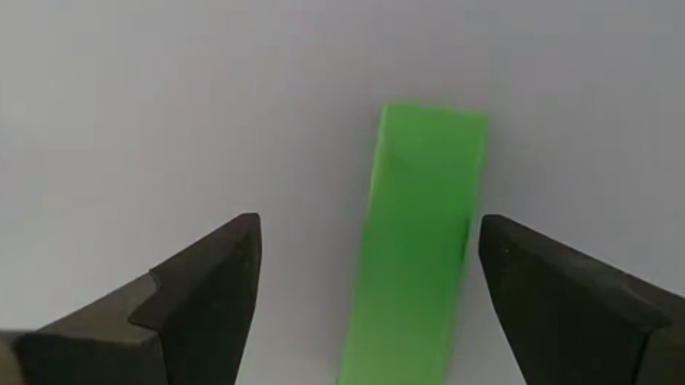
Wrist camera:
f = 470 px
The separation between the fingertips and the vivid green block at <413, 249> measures 0.9 cm.
